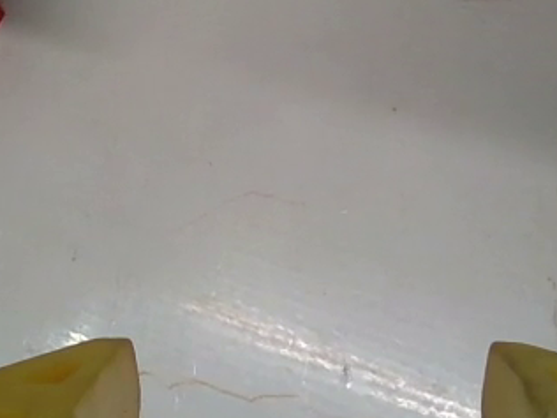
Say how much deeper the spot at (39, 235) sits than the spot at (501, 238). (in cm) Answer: 7.4 centimeters
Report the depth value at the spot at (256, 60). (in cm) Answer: 22.2 centimeters
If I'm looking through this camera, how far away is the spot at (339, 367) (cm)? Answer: 22.0 centimeters
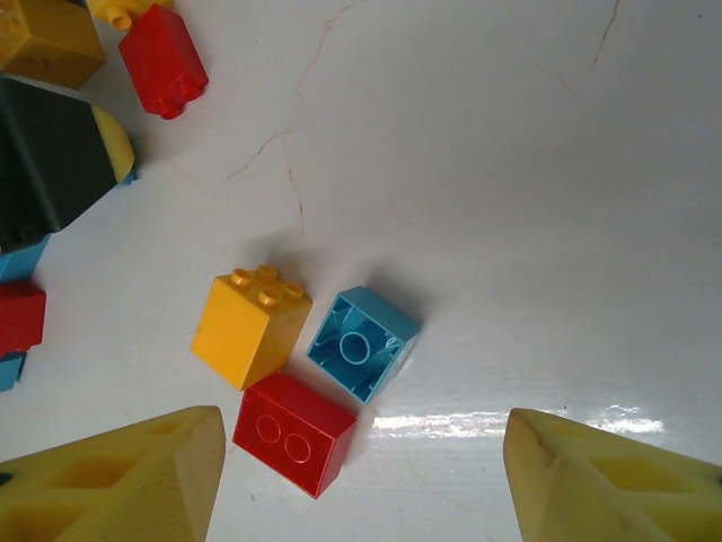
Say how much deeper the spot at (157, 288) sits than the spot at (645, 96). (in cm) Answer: 11.0 centimeters
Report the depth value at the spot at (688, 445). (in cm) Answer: 14.2 centimeters
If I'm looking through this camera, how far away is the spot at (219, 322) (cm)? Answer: 18.5 centimeters
